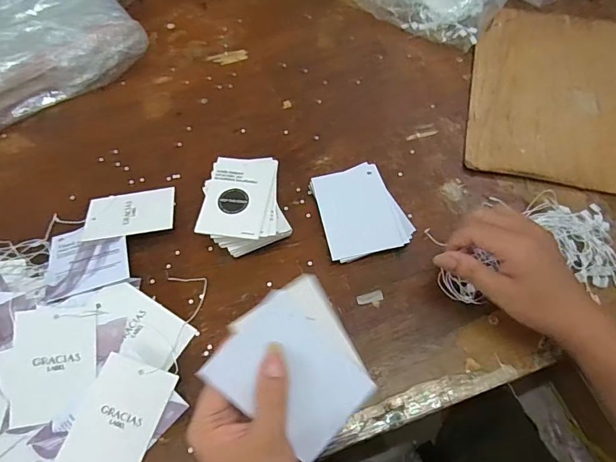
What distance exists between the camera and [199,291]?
0.407 metres

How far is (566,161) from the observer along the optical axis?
0.457m

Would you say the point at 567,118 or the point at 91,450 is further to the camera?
the point at 567,118

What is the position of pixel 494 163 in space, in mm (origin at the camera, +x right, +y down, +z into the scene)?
(199, -71, 456)

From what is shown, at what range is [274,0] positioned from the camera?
0.618 meters

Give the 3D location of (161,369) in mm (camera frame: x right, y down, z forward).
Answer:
(-125, 118, 362)

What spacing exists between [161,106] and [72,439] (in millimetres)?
373

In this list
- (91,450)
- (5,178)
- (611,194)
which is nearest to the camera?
(91,450)

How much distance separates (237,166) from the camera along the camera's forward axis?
43.3 cm

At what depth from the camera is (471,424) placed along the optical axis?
61.0 centimetres

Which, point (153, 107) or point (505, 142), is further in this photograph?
point (153, 107)

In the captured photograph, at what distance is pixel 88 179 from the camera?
0.480 meters

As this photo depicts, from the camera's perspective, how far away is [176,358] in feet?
1.218

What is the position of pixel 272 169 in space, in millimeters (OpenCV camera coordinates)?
(-36, -61, 431)

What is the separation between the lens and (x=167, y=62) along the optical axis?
563 millimetres

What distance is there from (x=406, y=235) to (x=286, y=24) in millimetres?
361

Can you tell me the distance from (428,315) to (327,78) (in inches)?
12.57

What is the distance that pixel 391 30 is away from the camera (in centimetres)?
57.2

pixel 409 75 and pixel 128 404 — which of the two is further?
pixel 409 75

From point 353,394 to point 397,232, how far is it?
176mm

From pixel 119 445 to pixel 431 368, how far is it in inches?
10.32

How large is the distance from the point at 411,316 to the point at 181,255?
23.1cm

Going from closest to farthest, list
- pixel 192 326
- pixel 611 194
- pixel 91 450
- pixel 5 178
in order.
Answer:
pixel 91 450
pixel 192 326
pixel 611 194
pixel 5 178
